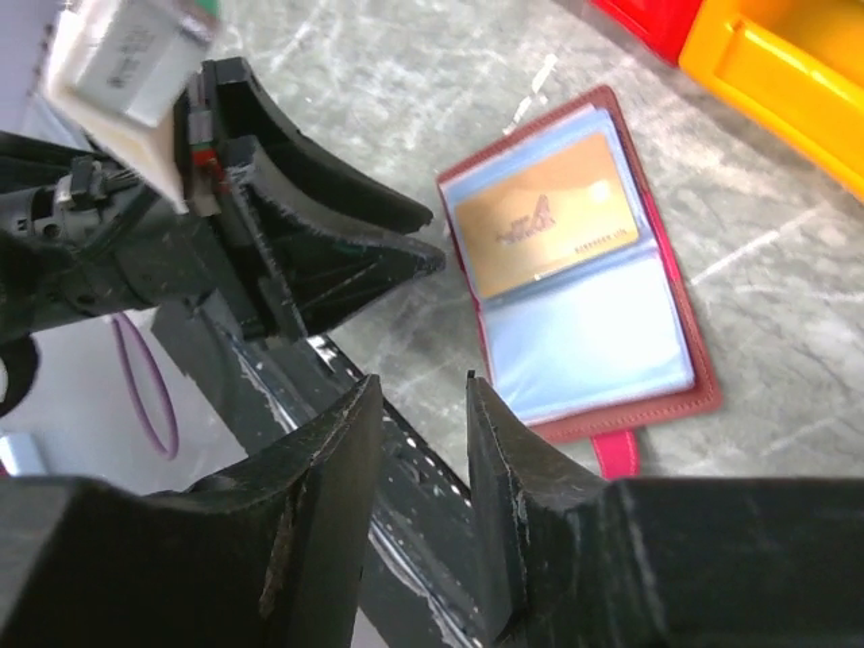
Camera depth of the yellow bin at (785, 60) relative to the orange credit card: closer.
From the yellow bin at (785, 60), the jaws are off to the left as seen in the photo.
On the horizontal axis of the image, the orange credit card is positioned relative to the gripper on the right.
In image terms, the vertical direction the yellow bin at (785, 60) must move to reach the orange credit card is down.
